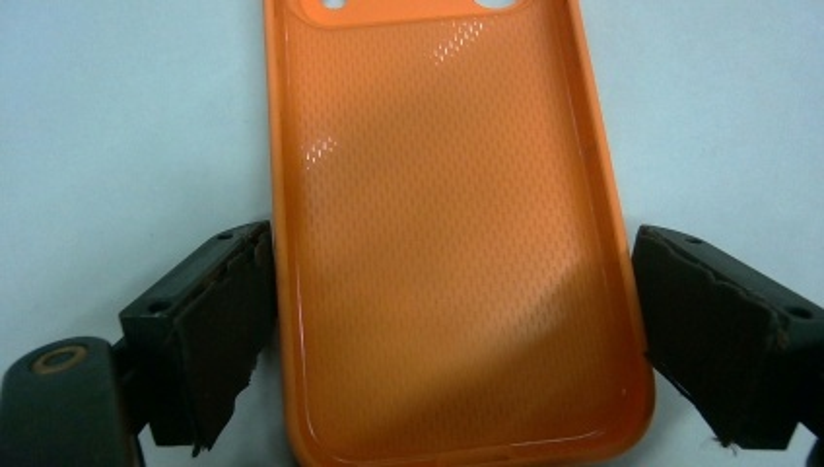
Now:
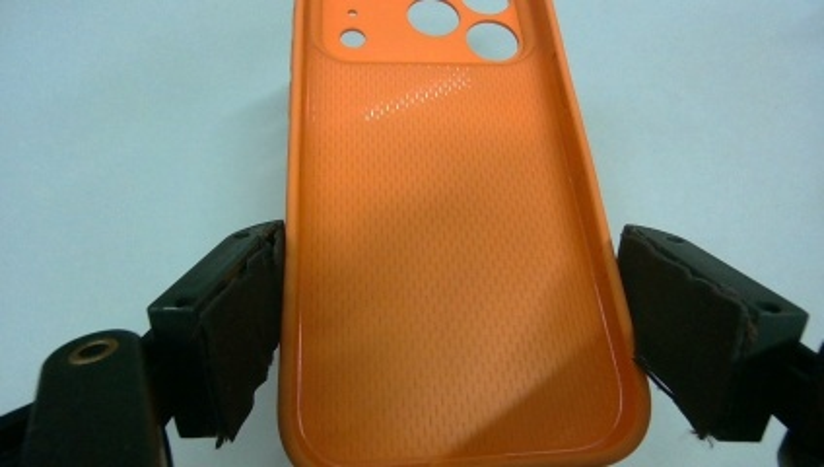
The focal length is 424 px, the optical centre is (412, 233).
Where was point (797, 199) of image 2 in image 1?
out of view
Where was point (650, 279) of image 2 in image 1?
on the gripper
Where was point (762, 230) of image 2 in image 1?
out of view
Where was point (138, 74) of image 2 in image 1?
out of view
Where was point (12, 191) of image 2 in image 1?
out of view
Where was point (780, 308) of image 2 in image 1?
on the gripper
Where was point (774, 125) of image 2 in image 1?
out of view
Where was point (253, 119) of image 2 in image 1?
out of view
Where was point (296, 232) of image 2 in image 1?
moved
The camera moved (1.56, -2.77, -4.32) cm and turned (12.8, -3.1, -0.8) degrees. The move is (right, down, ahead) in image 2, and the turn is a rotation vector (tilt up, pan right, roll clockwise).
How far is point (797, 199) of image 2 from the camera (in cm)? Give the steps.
Match in image 1: out of view, so can't triangulate
Estimated depth ≈ 16.4 cm
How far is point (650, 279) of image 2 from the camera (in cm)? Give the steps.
Match in image 1: it moves with the camera, so can't triangulate
Estimated depth ≈ 7.9 cm
